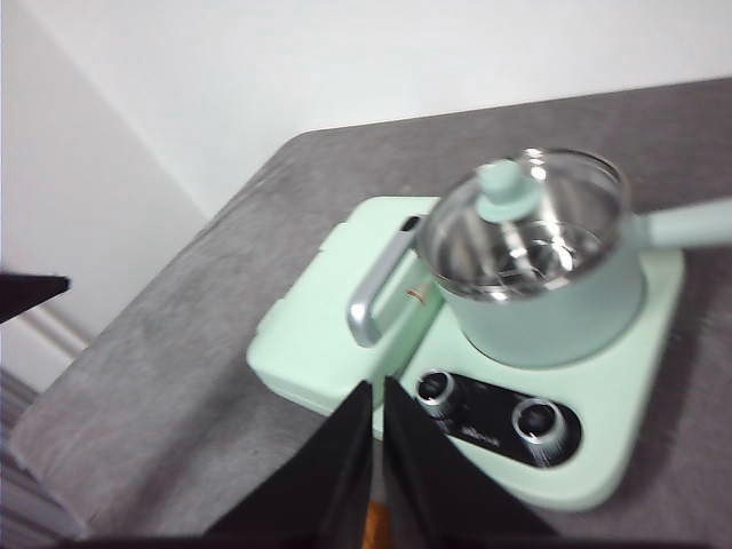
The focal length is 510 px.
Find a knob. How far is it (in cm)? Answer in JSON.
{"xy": [538, 420], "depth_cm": 35.1}
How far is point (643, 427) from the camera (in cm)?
39.0
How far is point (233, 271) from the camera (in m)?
0.843
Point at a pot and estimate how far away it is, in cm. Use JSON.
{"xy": [532, 243], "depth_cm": 43.5}
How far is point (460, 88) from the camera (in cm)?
86.9
